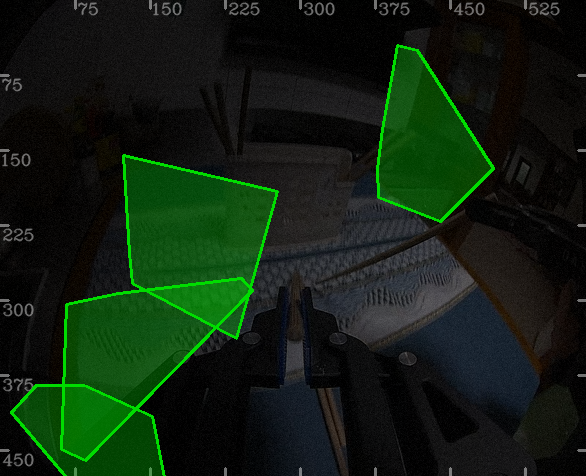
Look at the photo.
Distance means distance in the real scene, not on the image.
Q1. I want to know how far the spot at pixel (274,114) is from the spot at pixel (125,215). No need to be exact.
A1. About 869 millimeters

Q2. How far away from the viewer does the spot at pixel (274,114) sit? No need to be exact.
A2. About 975 millimeters

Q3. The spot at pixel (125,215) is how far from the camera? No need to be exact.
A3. About 343 millimeters

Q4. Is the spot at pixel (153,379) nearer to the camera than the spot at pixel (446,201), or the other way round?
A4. The spot at pixel (153,379)

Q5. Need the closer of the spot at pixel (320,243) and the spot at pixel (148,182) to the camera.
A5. The spot at pixel (320,243)

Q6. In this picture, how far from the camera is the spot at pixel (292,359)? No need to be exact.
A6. About 221 millimeters

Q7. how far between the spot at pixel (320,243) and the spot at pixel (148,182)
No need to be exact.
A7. About 408 millimeters

